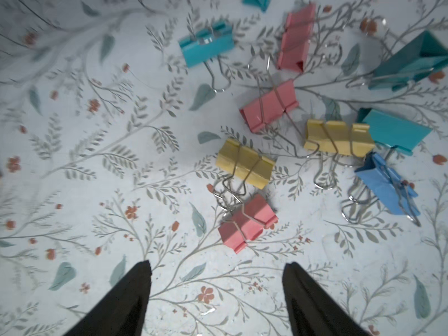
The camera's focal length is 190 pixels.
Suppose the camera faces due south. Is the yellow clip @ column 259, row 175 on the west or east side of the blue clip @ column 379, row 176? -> east
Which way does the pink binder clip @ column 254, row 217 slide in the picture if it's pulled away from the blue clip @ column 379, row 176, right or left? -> left
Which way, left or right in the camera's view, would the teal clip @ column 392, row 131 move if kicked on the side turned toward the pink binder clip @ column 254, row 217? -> right
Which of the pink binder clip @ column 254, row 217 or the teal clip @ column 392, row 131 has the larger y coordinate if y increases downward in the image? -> the pink binder clip
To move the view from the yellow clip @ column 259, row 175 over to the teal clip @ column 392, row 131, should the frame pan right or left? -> right
